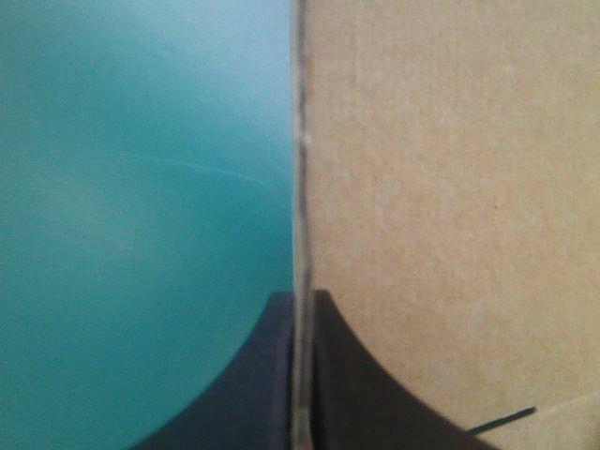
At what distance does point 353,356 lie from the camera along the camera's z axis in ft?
0.275

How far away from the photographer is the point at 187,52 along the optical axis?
0.932 feet

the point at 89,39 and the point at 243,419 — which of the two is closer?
the point at 243,419

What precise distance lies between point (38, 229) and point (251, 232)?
14.8 cm

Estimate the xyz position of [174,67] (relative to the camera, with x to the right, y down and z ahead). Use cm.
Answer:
(-7.5, -8.3, 28.6)

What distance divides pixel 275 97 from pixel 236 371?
0.214m

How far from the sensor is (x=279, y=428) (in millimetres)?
63

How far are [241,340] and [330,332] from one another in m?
0.204

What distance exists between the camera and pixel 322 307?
0.103 metres

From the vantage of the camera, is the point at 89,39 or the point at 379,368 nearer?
the point at 379,368

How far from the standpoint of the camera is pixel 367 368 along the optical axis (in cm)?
8.0

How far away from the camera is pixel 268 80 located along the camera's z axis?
27.5 centimetres

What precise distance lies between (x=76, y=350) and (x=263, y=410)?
0.948 ft

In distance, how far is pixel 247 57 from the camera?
27.7cm

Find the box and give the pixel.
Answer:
(451, 187)

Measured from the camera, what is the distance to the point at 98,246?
0.303m

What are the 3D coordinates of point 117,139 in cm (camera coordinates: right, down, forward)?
(-11.4, -4.0, 29.6)
